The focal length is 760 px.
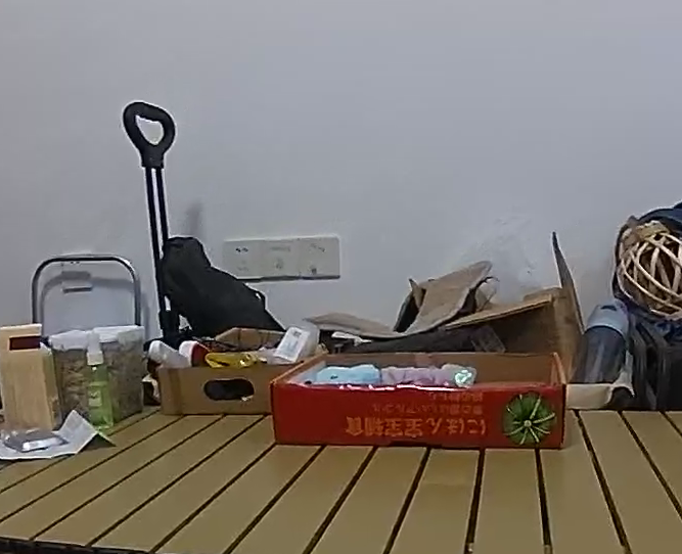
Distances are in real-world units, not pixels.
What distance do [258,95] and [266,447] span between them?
39.67 inches

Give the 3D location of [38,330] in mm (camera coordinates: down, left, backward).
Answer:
(62, 414, -985)

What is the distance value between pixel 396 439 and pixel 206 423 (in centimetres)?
28.6

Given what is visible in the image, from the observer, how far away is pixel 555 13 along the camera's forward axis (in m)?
1.513

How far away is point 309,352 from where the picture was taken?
1.050 m

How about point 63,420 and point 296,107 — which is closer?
point 63,420

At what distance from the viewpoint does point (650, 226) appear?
4.509ft

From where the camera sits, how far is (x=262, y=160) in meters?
1.659

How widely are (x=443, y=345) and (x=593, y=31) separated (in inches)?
33.55

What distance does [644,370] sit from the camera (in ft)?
3.172

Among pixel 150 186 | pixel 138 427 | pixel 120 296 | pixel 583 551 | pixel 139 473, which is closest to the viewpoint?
pixel 583 551

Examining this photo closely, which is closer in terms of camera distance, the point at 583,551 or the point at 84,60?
the point at 583,551

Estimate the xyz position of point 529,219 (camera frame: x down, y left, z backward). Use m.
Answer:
(-0.126, -0.385, -1.541)

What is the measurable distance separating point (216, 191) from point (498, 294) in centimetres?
65.7

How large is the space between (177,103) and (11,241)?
54.6 centimetres

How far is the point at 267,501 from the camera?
65.6cm

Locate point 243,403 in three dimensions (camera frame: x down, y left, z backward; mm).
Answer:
(172, 134, -1033)

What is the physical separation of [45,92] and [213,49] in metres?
0.446

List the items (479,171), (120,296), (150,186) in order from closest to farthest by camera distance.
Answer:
(150,186), (479,171), (120,296)

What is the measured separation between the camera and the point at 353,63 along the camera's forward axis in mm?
1607

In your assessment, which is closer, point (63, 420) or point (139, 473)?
point (139, 473)

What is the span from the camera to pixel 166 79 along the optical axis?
5.558 ft

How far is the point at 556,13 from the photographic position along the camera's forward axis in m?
1.513
